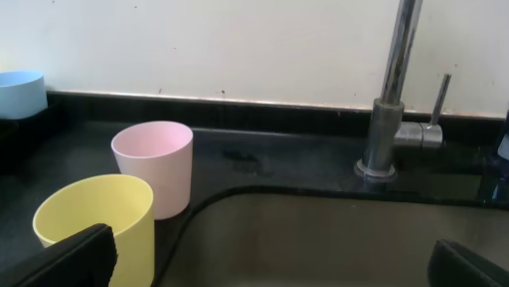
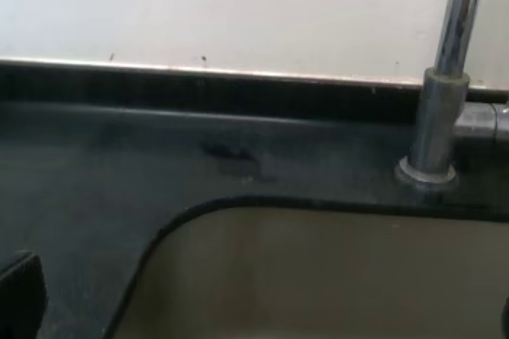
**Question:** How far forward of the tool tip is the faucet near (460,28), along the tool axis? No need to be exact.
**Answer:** 30 centimetres.

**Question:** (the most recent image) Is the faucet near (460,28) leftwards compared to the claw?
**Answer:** No.

